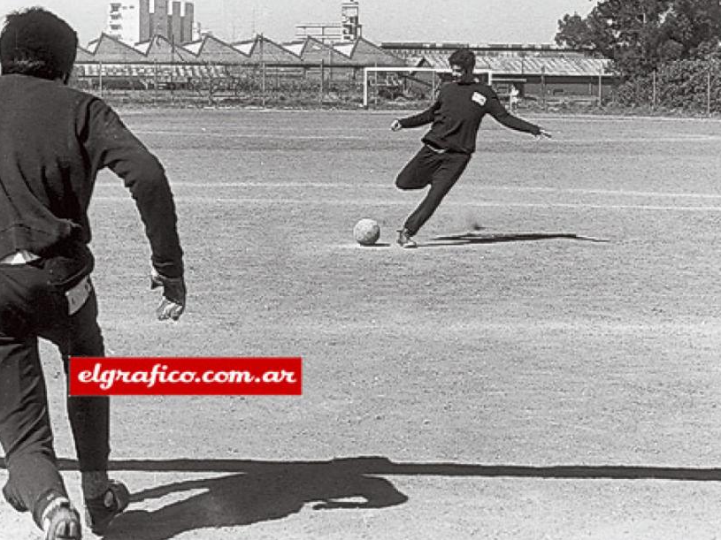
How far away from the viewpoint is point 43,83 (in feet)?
13.6

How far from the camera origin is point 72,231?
414 centimetres

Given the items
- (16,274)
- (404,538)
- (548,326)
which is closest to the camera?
(16,274)

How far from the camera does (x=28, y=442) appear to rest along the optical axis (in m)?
4.16

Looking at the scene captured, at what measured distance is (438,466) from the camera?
5795 millimetres

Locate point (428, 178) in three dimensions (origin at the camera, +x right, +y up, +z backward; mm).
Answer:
(666, 899, -13345)

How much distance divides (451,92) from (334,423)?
283 inches

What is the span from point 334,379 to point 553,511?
2.52 m

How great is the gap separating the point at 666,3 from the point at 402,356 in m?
41.0

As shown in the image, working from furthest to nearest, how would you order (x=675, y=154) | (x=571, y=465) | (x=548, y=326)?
1. (x=675, y=154)
2. (x=548, y=326)
3. (x=571, y=465)

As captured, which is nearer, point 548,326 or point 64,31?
point 64,31

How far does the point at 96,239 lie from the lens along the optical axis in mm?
13303

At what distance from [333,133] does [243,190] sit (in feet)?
53.1

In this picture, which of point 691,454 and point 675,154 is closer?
point 691,454

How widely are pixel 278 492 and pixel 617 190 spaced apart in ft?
48.3

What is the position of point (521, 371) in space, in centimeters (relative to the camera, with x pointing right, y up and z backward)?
(91, -58, -774)

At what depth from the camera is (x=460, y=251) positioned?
41.8 feet

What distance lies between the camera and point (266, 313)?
9557 millimetres

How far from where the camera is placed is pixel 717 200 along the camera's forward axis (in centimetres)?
1801

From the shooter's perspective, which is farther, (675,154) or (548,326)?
(675,154)

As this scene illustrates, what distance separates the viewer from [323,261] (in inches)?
474

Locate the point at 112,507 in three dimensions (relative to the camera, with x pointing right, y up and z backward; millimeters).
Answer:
(-865, -831, -4795)

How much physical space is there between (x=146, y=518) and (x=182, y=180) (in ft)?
48.2
